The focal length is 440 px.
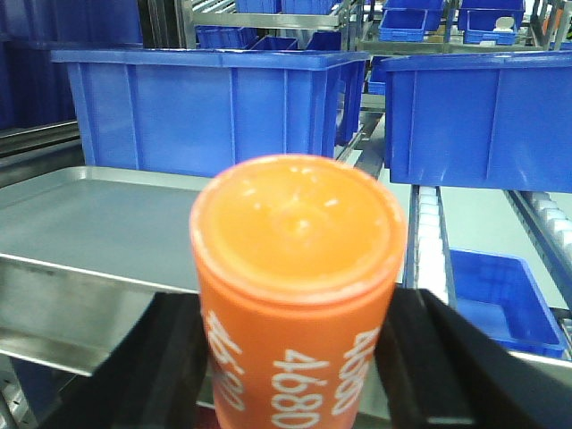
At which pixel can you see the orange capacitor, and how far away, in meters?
[299,232], 0.089 meters

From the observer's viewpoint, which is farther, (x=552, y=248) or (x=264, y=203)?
(x=552, y=248)

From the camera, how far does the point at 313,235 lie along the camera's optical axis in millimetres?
89

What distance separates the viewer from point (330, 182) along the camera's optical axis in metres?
0.102

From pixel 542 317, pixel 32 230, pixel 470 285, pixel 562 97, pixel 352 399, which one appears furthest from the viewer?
pixel 470 285

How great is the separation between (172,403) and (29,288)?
32.3 cm

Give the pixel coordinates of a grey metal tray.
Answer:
(90, 215)

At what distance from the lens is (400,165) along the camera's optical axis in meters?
0.642

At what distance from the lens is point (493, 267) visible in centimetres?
135.1

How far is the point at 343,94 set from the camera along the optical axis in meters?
0.754

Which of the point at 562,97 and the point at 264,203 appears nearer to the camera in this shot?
the point at 264,203

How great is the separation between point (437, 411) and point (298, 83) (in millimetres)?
455

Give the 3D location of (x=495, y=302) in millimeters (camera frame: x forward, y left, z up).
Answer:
(1373, -647, -320)

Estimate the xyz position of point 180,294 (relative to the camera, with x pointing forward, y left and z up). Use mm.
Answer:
(111, 27, -24)

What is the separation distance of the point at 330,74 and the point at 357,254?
0.495 meters

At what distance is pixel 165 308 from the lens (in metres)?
0.103

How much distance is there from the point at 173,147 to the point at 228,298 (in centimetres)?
51.3

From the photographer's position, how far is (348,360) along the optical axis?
0.091 metres

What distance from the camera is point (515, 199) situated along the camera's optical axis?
60.7 cm
